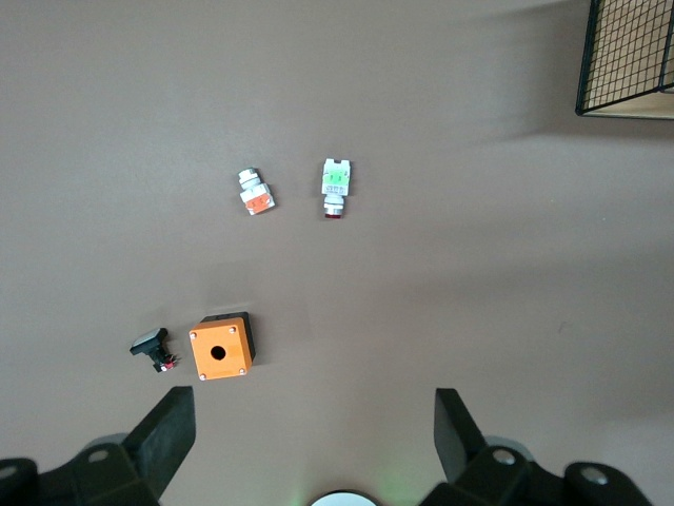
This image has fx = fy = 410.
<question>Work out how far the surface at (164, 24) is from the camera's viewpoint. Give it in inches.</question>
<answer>22.3 in</answer>
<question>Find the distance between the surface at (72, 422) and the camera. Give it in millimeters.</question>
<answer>674 mm</answer>
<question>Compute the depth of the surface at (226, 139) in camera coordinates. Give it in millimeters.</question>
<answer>594 mm</answer>
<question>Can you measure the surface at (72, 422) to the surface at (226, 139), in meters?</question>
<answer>0.534 m</answer>
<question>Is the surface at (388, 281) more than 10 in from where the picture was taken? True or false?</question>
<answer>true</answer>
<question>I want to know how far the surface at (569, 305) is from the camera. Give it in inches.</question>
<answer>25.0 in</answer>
